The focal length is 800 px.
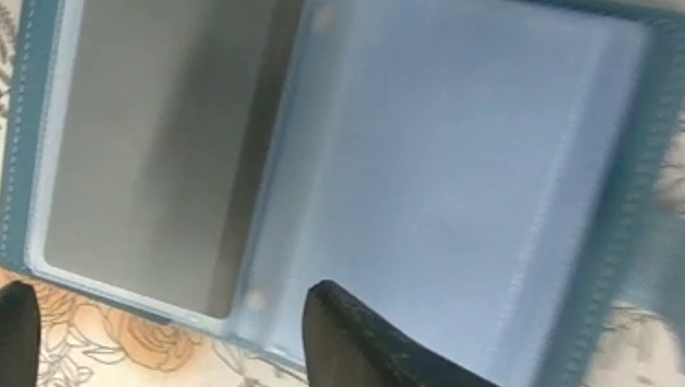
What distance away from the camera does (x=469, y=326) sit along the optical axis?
193mm

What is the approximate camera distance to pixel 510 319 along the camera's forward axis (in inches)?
7.52

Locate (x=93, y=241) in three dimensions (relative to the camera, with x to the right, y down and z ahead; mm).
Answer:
(-67, 13, 208)

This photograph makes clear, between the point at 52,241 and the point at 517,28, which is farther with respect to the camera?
the point at 52,241

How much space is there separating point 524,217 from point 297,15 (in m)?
0.067

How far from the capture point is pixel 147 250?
205mm

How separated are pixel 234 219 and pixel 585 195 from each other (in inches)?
3.11

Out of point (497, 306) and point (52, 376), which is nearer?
point (497, 306)

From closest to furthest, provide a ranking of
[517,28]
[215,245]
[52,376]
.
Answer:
[517,28] < [215,245] < [52,376]

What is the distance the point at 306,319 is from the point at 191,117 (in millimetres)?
64

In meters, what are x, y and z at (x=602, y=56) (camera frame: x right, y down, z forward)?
(0.052, -0.028, 0.178)

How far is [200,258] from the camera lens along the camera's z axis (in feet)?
0.663

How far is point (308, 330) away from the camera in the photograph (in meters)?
0.159

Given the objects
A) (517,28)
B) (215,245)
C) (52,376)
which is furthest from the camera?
(52,376)

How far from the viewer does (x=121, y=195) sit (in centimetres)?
20.3

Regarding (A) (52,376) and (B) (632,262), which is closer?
(B) (632,262)

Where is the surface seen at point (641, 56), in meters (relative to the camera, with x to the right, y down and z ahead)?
(0.058, -0.028, 0.176)

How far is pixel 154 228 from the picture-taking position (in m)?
0.203

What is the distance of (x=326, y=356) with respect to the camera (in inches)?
5.34

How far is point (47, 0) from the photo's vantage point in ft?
0.647

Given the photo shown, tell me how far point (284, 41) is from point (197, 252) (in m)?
0.057

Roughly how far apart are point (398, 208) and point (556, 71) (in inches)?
1.73

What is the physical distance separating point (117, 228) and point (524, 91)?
0.342 feet
